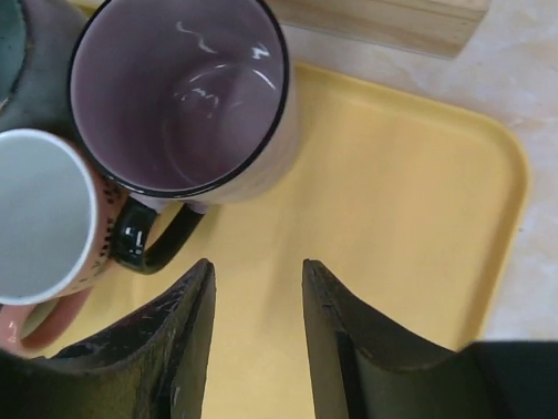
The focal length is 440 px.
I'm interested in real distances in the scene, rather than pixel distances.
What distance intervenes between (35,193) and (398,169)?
17.9 cm

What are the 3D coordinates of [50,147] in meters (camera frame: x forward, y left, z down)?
(0.172, 0.092, -0.025)

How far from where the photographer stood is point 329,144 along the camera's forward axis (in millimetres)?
239

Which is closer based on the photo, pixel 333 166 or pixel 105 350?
pixel 105 350

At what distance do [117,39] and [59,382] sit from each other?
0.168 metres

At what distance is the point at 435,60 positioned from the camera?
0.237 metres

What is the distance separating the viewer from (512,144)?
220 millimetres

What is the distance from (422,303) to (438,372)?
198mm

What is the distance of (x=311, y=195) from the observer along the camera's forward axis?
0.239 m

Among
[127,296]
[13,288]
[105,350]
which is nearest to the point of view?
[105,350]

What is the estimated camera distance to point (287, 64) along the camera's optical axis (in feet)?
0.511

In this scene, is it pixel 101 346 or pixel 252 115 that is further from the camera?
pixel 252 115

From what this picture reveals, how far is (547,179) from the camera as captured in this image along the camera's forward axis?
0.741 ft

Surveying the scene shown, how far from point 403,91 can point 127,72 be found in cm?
13.9

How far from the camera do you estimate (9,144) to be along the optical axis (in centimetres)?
17.3

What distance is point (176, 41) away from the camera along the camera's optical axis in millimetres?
199

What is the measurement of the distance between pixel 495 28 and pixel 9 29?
0.872 ft

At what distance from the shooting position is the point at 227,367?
0.239 m

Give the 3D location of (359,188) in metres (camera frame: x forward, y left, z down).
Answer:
(0.236, -0.043, -0.011)

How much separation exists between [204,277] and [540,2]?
23.3cm

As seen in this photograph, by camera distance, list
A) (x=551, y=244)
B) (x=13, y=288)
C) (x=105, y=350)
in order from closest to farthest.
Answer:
(x=105, y=350)
(x=13, y=288)
(x=551, y=244)

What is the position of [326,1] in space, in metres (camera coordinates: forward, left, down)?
(0.213, -0.023, -0.102)

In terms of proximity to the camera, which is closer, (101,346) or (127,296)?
(101,346)
